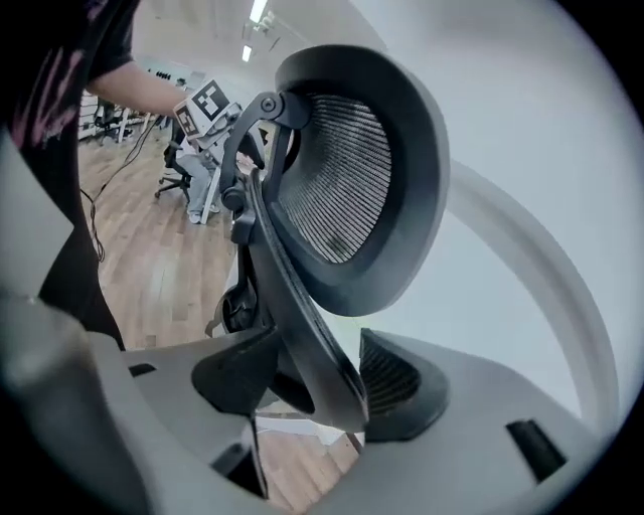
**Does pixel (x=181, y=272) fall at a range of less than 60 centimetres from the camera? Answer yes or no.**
no

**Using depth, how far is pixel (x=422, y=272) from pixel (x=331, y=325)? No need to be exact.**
53 centimetres

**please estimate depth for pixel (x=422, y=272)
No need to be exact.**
68 centimetres

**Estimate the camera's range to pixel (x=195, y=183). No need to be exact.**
121 centimetres

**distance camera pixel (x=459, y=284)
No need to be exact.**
55 centimetres

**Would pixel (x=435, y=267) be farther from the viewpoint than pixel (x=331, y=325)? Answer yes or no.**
yes

